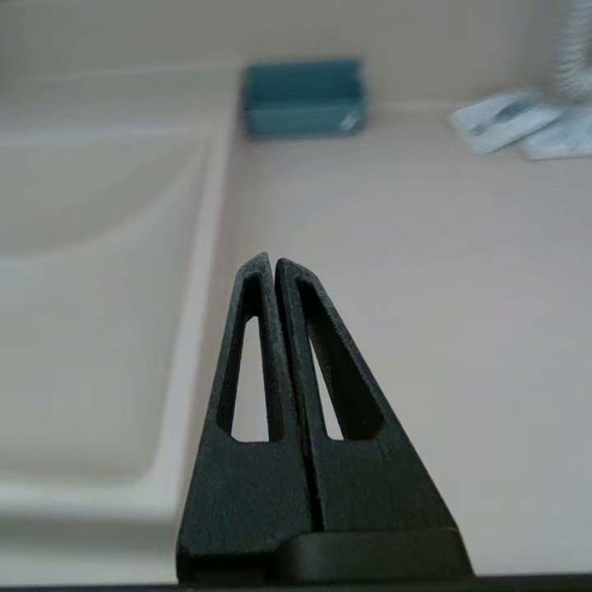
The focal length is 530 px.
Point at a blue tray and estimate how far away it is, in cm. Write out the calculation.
Pixel: (304, 95)
Opposite edges: (302, 62), (306, 135)
Span in pixels = √((306 − 302)² + (135 − 62)²) = 73 px
Physical span ≈ 7.1 cm
Distance from the camera = focal length × physical span / span in pixels = 530 × 7.1 / 73 = 51.5 cm
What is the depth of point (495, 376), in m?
0.355
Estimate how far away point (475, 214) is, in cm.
45.3
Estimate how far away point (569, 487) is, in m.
0.304
